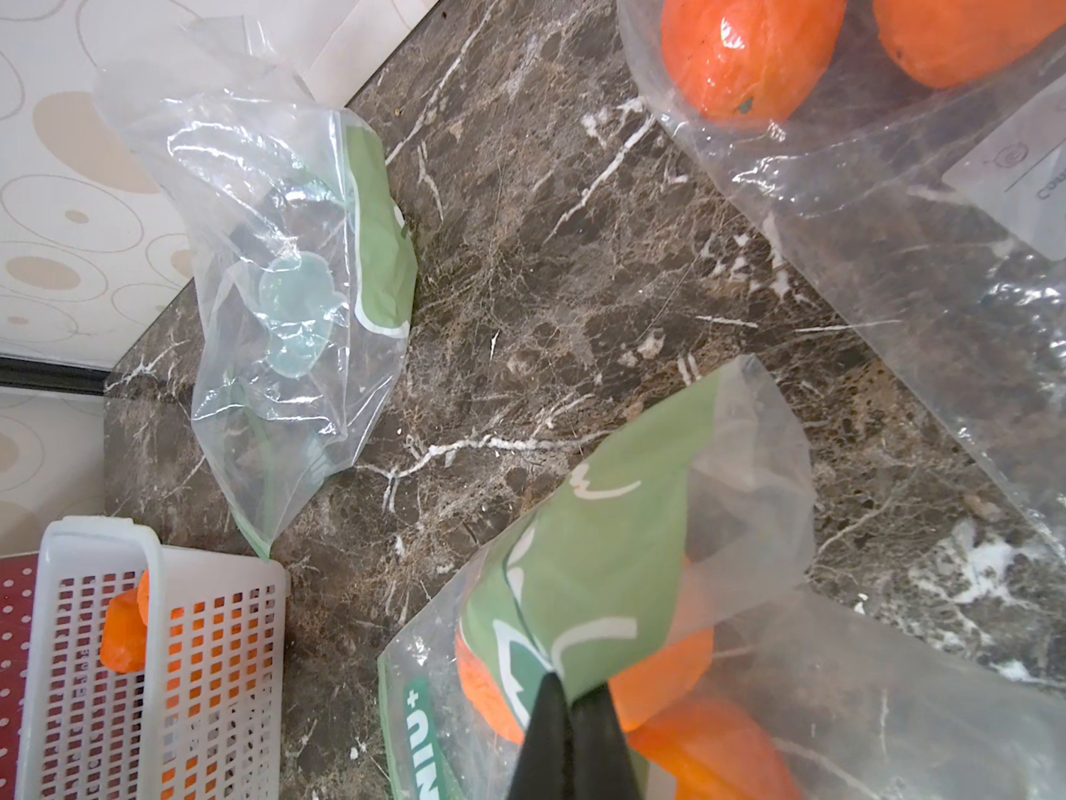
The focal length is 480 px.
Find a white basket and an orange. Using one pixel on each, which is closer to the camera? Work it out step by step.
White basket: at (157, 742), depth ≈ 29.6 cm
Orange: at (748, 51), depth ≈ 17.9 cm
Comparison: 17.9 < 29.6
Answer: orange
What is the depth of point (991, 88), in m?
0.179
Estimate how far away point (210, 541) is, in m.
0.487
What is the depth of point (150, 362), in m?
0.606
